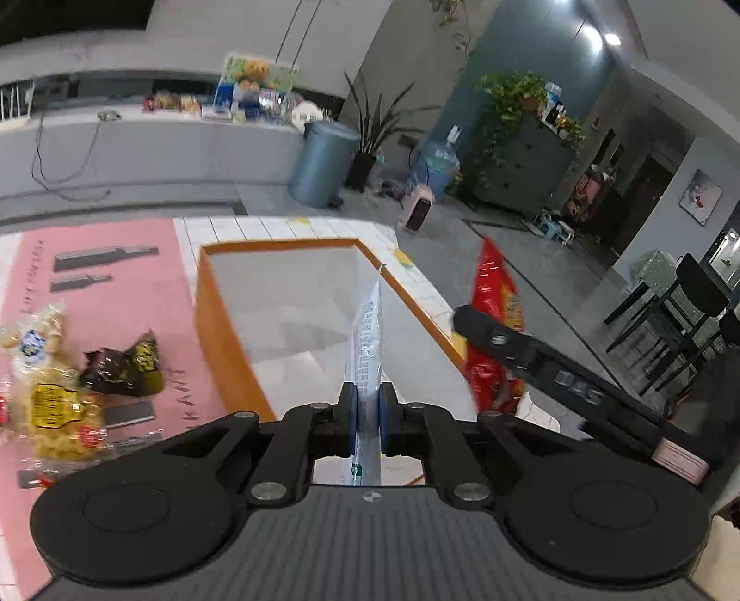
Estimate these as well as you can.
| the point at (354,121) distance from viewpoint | 1.81 m |
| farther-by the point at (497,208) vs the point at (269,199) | 1.52 m |
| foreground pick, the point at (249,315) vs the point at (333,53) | the point at (249,315) |
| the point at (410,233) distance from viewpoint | 1.77 m |
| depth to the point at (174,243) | 0.46 m |
